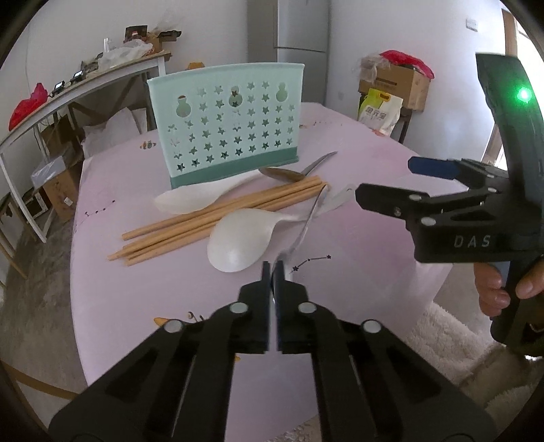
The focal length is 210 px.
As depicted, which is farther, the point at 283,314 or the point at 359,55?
the point at 359,55

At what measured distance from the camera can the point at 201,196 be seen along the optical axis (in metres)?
0.232

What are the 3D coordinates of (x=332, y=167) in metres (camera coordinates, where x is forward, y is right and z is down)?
(0.299, 0.090, -0.074)

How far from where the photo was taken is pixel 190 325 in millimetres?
69

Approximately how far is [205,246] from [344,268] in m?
0.127

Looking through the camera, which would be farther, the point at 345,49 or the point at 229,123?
the point at 345,49

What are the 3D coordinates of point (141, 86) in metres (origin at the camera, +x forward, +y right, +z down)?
(1.274, -1.138, -1.132)

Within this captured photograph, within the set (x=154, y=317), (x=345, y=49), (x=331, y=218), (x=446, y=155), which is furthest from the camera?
(x=345, y=49)

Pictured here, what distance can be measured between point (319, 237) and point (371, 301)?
79 mm

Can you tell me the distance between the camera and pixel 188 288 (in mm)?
151

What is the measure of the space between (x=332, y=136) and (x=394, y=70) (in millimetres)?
1241

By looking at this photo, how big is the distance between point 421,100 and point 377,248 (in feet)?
5.271

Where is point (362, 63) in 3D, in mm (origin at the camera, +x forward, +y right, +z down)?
(1149, 676, -1157)

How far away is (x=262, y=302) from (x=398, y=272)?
0.478 ft

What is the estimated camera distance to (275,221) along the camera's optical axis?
18.3cm

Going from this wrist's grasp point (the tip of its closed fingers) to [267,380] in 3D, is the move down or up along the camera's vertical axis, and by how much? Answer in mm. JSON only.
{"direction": "down", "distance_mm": 69}

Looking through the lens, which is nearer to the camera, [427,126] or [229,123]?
[229,123]

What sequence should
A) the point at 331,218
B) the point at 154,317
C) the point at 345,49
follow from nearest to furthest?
1. the point at 154,317
2. the point at 331,218
3. the point at 345,49

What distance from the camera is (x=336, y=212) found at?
0.736ft

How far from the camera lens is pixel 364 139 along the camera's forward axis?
39.9 centimetres

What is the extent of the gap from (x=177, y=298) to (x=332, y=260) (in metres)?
0.134

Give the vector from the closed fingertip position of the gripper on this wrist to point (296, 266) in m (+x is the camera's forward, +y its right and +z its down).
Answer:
(0.041, 0.020, 0.007)

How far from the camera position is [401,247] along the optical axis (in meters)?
0.186

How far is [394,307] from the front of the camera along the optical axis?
137mm

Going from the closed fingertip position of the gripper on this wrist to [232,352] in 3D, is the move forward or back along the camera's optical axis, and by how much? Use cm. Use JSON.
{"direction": "back", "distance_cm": 7.2}

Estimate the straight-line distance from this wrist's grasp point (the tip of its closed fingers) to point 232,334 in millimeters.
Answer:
67

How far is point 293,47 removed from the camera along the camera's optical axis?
1.335 m
